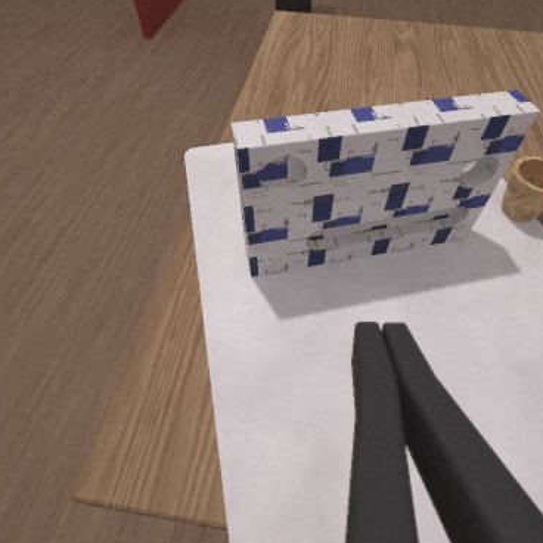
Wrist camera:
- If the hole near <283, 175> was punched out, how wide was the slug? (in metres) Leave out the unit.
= 0.03
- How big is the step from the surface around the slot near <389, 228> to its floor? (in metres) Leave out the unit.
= 0.01
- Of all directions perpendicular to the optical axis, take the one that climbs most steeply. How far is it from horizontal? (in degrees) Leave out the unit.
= 35
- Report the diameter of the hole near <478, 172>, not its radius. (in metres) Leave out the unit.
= 0.03
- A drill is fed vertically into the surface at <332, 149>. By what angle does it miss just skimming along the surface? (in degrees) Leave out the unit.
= 0
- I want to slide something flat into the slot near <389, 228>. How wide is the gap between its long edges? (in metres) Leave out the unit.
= 0.03
